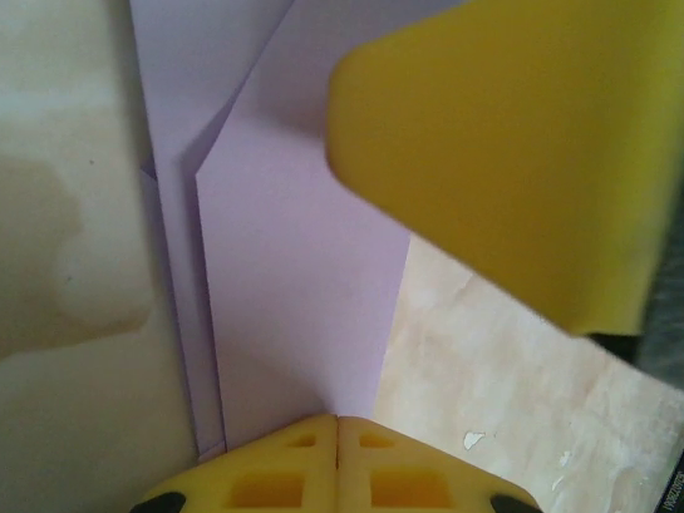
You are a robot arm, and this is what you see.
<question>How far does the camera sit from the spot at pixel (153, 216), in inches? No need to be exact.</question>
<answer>The spot at pixel (153, 216) lies at roughly 3 in from the camera.</answer>
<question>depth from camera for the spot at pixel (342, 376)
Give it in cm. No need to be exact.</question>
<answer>The spot at pixel (342, 376) is at a depth of 9 cm.</answer>
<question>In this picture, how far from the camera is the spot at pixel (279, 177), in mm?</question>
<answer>Looking through the camera, the spot at pixel (279, 177) is about 76 mm away.</answer>
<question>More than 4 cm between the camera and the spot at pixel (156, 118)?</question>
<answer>Yep</answer>
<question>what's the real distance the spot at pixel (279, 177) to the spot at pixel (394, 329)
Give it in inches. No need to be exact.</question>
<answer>Measured point to point, the spot at pixel (279, 177) and the spot at pixel (394, 329) are 2 in apart.</answer>
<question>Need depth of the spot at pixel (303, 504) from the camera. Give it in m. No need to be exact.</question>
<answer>The z-distance from the camera to the spot at pixel (303, 504) is 0.06 m.</answer>
